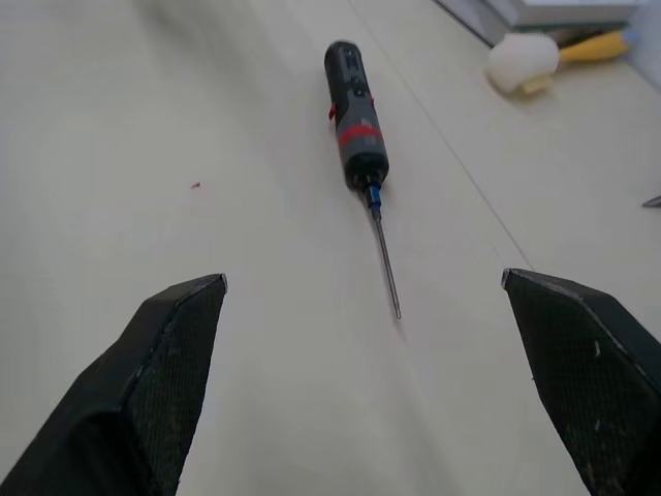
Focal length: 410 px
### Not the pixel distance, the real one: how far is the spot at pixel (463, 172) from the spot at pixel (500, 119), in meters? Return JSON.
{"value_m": 0.108}

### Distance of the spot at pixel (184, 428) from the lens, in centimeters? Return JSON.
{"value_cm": 7.4}

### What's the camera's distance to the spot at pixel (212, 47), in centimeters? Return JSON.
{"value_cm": 35.1}

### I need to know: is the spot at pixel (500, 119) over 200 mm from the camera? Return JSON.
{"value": true}

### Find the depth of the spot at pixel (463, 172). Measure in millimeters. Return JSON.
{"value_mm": 354}

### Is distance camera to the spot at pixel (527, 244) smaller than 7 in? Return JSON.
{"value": false}

